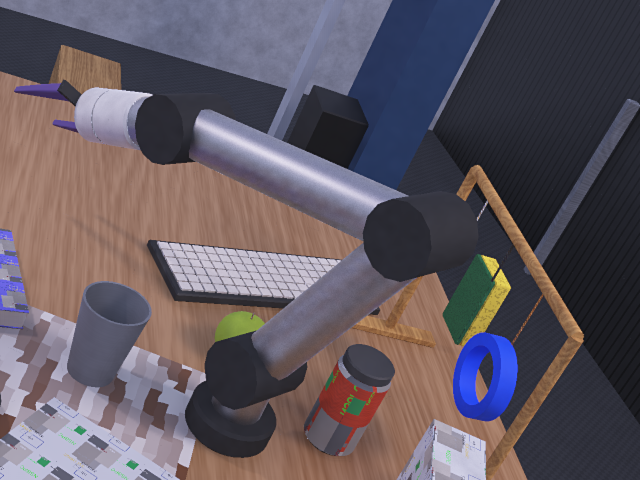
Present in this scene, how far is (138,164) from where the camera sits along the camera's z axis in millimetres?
1793

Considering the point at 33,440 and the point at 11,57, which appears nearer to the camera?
the point at 33,440

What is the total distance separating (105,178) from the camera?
5.607 ft

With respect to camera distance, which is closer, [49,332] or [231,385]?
[231,385]

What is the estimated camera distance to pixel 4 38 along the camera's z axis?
4.16m

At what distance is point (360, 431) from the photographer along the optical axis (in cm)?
134.5

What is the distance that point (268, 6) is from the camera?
4.71 m

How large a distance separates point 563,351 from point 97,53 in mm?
3516

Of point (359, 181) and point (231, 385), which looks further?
point (231, 385)

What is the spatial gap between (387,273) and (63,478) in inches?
16.04

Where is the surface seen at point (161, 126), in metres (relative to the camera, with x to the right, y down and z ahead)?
(-0.186, -0.133, 1.263)

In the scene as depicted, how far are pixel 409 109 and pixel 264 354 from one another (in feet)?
5.93

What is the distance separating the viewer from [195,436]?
4.186 feet

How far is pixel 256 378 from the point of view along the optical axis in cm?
121.5

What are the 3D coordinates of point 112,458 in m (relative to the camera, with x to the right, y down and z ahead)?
(-0.230, 0.242, 1.195)

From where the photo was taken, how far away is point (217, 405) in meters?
1.28

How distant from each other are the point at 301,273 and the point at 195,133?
1.566 ft

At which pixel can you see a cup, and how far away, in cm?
(104, 336), 123.3 cm
